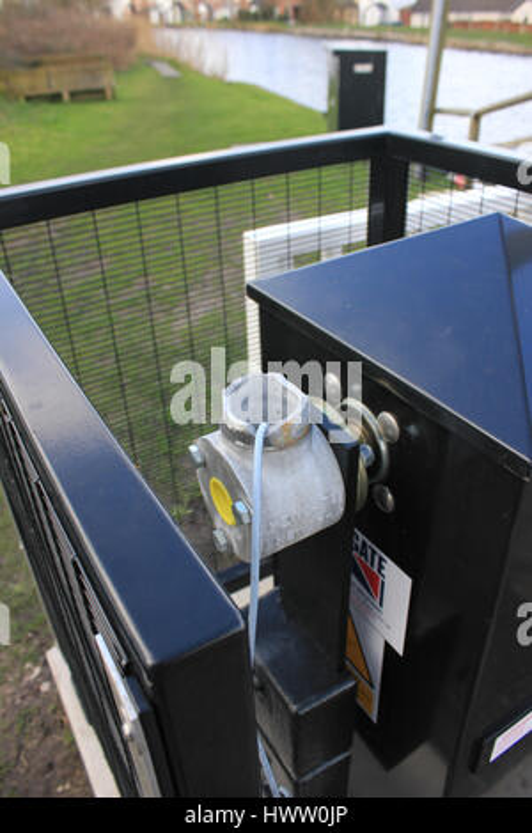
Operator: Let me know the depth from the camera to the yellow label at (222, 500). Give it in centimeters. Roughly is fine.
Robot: Maybe 91cm.
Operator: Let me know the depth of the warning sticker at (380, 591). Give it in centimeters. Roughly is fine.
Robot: Maybe 105cm.
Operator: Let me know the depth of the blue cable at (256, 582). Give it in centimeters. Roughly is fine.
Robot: Maybe 81cm.
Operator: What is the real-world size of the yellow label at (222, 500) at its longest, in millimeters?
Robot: Around 50mm long.
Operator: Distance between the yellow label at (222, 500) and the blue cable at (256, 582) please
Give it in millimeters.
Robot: My estimate is 126mm.
